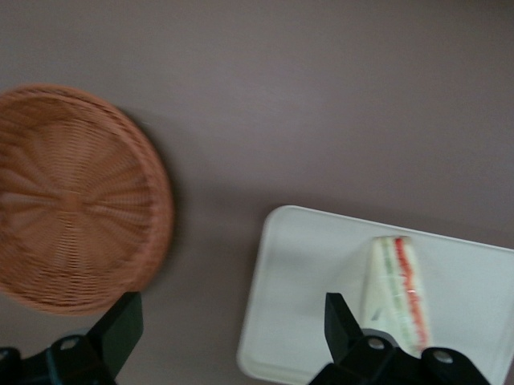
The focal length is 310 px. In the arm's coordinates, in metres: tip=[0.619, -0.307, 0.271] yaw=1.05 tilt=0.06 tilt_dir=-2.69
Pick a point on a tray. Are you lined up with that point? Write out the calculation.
Tray: pixel (305, 264)
Spot straight below the gripper: (259, 209)
Error right in the picture: about 0.063 m
Error up in the picture: about -0.078 m
Picture right, in the arm's axes = (cos(yaw), sin(yaw)) = (cos(1.05), sin(1.05)) = (0.498, 0.867)
Picture up, in the arm's axes = (-sin(yaw), cos(yaw)) = (-0.867, 0.498)
Move = error right * picture right + error up * picture up = 0.063 * (0.498, 0.867) + (-0.078) * (-0.867, 0.498) = (0.099, 0.016) m
New position = tip + move = (0.619, -0.307) + (0.099, 0.016) = (0.718, -0.291) m
Length of the move = sqrt(0.099^2 + 0.016^2) = 0.100 m
Lined up (within 0.02 m)? 0.100 >= 0.02, so no
